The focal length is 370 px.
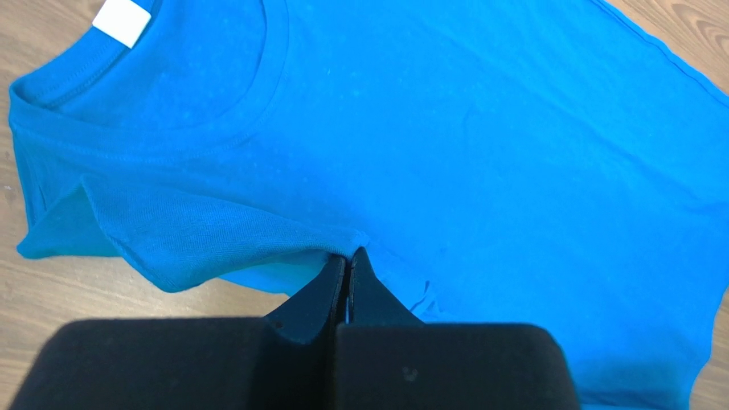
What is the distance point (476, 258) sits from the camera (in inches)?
12.46

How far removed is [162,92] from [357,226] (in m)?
0.17

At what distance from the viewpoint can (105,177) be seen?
0.23 metres

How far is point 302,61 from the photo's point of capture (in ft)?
0.89

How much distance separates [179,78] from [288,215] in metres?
0.12

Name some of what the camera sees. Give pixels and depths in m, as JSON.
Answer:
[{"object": "white neck label", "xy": [122, 21], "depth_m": 0.236}]

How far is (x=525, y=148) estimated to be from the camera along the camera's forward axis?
325 millimetres

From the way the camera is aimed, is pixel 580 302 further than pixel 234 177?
Yes

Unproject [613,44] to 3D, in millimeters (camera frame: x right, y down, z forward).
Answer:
(233, -157, 345)

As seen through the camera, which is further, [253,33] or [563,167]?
[563,167]

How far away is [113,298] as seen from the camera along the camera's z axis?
0.25 m

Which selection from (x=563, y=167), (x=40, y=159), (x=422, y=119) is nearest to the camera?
(x=40, y=159)

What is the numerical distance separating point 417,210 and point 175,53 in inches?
8.16

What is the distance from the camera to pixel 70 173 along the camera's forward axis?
22.9cm

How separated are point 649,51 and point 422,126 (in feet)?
0.83

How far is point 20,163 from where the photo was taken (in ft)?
0.74

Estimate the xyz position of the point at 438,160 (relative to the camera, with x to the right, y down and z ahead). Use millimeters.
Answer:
(59, -41, 303)

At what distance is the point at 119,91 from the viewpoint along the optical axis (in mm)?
239
